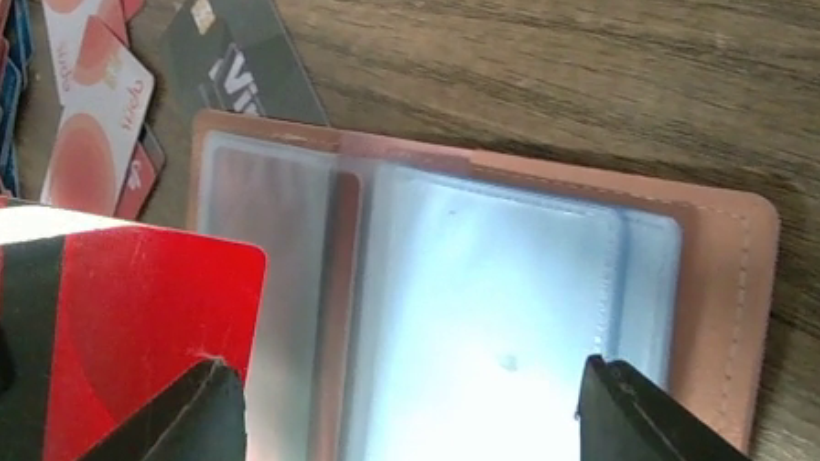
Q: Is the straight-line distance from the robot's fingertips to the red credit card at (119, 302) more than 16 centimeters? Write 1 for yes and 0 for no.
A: 0
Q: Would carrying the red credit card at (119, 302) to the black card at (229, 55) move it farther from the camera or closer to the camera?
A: Farther.
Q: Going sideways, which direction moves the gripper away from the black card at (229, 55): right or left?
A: Right.
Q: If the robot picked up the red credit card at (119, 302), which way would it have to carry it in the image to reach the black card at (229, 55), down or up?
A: Up.
